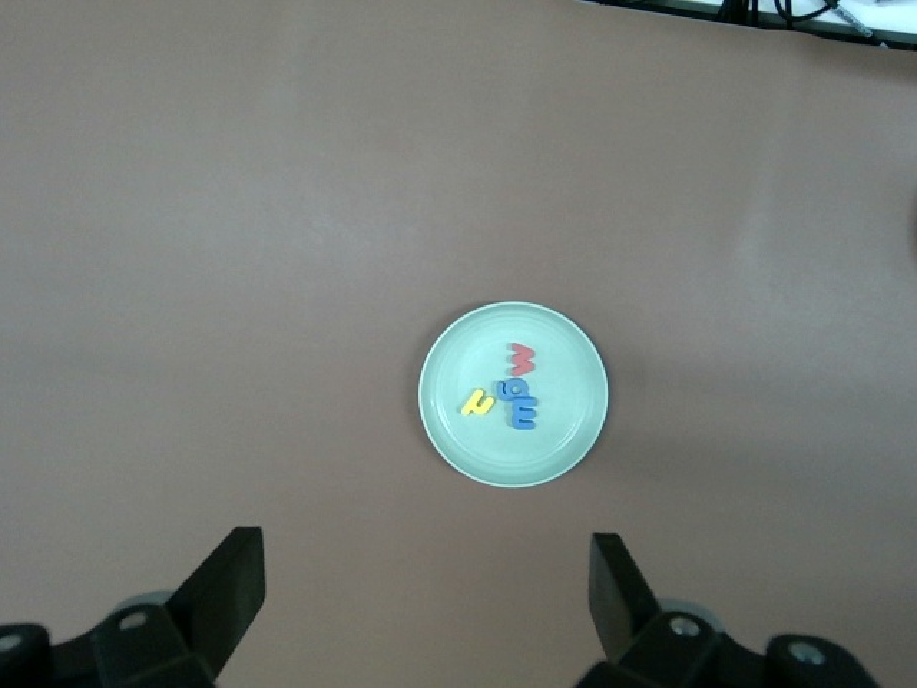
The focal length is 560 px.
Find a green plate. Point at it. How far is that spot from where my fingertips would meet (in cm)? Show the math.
Where the fingertips would meet: at (428, 560), depth ≈ 16.4 cm
Green plate: at (507, 443), depth ≈ 61.4 cm
Ahead = object depth − fingertip depth = 61.4 − 16.4 = 45.0 cm
Right of the fingertips ≈ 6.0 cm
Down from the fingertips ≈ 4.1 cm
Straight-line distance = √(ahead² + right² + down²) = √(45.0² + 6.0² + 4.1²) = 45.6 cm
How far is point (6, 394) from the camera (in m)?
0.627
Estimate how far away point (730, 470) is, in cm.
61.7
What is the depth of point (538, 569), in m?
0.633
